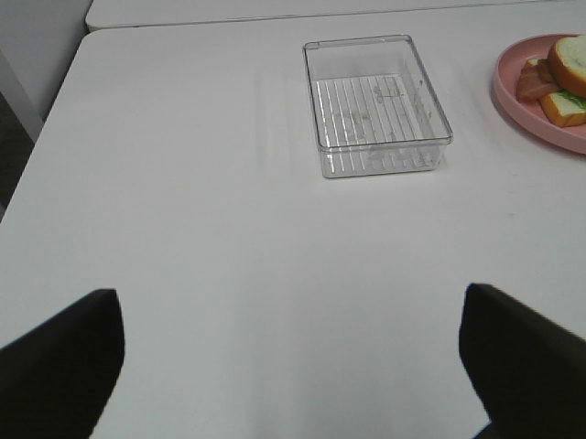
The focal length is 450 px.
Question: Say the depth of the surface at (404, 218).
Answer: 443 millimeters

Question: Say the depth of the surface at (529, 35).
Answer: 638 millimeters

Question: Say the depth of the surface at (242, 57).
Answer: 632 millimeters

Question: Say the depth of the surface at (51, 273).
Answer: 416 millimeters

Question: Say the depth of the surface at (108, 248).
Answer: 432 millimeters

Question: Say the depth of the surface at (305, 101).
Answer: 564 millimeters

